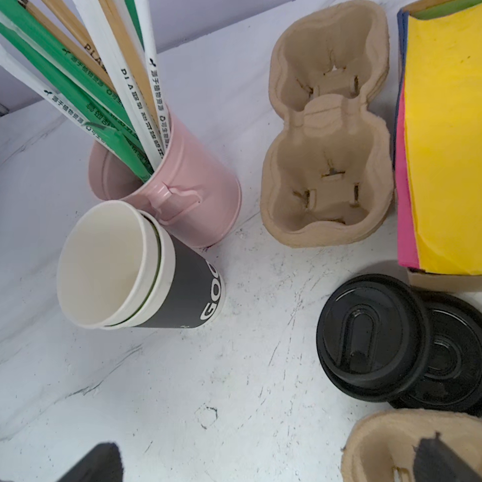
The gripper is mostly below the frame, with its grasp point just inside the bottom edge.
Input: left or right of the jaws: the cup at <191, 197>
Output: left
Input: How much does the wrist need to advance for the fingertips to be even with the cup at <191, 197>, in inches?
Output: about 8.8in
